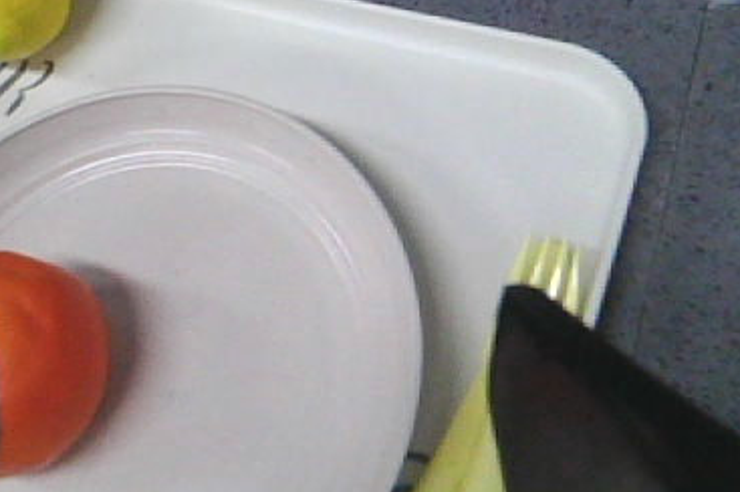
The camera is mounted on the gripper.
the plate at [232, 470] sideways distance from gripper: 3 mm left.
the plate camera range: 311 mm.
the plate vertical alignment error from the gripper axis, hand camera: 147 mm down.
